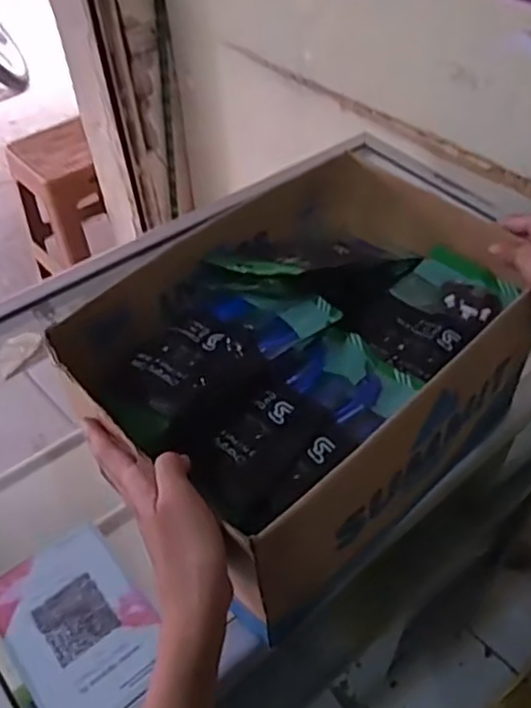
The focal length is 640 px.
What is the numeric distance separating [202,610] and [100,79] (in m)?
1.29

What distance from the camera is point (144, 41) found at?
4.425 ft

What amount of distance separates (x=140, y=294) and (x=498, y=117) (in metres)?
0.61

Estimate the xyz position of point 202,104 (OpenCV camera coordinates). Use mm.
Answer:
(-127, -512, 1355)

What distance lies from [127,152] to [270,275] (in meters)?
1.08

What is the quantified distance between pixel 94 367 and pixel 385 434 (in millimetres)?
229

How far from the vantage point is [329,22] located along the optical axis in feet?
3.30

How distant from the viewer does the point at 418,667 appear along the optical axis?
121.1cm

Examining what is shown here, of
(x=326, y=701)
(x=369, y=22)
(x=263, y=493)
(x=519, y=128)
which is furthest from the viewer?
(x=326, y=701)

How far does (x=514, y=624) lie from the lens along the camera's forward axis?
1.28 meters

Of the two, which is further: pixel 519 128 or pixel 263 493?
pixel 519 128

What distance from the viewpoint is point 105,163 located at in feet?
5.10

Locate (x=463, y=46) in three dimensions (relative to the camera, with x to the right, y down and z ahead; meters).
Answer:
(0.267, -0.409, 0.855)

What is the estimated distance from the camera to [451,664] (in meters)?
1.23

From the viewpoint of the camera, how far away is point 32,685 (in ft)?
1.56

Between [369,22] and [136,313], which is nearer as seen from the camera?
[136,313]

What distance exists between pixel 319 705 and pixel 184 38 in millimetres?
1322

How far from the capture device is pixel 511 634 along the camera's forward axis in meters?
1.26

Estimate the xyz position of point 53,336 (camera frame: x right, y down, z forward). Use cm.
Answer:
(-15.0, -1.1, 46.7)

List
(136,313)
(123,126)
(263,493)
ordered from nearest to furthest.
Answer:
(263,493), (136,313), (123,126)

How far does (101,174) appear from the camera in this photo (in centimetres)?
162.7

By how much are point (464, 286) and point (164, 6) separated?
105.5 centimetres

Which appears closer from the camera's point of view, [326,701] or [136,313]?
[136,313]
